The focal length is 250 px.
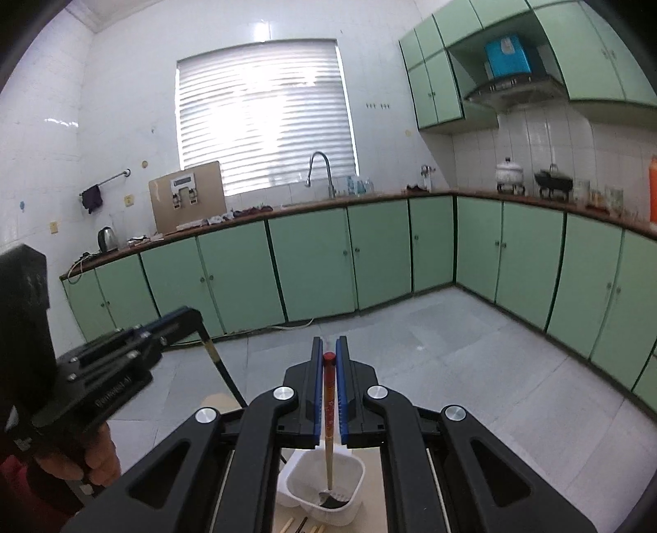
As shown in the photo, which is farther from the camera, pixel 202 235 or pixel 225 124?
pixel 225 124

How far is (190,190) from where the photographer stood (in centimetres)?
142.6

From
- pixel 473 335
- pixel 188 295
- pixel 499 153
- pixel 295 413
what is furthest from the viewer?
pixel 499 153

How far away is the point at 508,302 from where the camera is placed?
53.25 inches

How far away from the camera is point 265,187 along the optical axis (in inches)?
73.13

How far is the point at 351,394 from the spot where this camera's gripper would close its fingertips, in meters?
0.05

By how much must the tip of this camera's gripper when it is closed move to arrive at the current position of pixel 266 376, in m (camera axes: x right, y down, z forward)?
(-0.329, 0.484, 1.114)

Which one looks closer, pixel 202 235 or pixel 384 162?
pixel 202 235

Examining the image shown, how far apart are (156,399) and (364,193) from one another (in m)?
2.10

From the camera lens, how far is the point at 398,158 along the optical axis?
2029 millimetres

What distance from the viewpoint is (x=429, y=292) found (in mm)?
1922

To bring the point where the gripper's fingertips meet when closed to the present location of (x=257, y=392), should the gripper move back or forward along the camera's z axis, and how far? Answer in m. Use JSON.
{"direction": "forward", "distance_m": 1.003}

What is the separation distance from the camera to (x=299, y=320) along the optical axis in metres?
1.70

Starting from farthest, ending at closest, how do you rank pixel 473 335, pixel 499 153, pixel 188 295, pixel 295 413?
pixel 499 153
pixel 188 295
pixel 473 335
pixel 295 413

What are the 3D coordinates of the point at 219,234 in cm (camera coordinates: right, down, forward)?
(-64.4, -26.2, 137.2)

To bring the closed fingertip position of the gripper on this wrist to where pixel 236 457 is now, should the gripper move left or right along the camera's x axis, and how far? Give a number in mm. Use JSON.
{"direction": "left", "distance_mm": 24}

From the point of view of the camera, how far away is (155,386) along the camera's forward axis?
3.794 feet

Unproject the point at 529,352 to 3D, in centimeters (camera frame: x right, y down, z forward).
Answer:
(111.4, 41.0, 102.0)

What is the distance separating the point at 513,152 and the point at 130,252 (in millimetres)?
2906

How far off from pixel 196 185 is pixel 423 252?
1664 millimetres

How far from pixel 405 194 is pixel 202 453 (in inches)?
68.71

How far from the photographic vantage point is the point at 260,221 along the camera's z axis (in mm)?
1411

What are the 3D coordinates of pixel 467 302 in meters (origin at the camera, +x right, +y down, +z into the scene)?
(1.039, 0.176, 1.673)

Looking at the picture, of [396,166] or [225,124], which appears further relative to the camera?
[396,166]

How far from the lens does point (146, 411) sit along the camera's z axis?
3.135 feet

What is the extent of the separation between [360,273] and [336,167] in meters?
0.94

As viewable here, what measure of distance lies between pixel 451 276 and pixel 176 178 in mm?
2197
